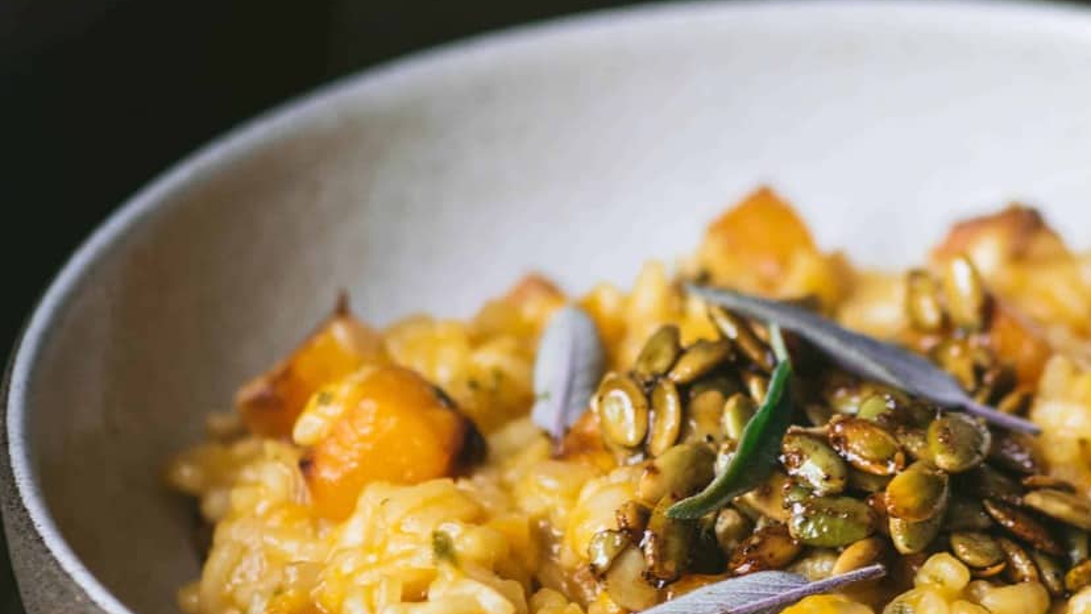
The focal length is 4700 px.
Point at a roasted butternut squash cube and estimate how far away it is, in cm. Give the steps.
Location: (380, 436)
Edge pixels: (303, 457), (472, 420)
Span in the image = sqrt((472 - 303)**2 + (457 - 420)**2) = 173 px
True span ~ 2.1 cm
Distance = focal length * true span / span in the image = 4700 * 2.1 / 173 = 57.1 cm
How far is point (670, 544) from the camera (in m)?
0.542
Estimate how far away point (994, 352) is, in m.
0.590
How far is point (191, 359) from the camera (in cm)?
61.3
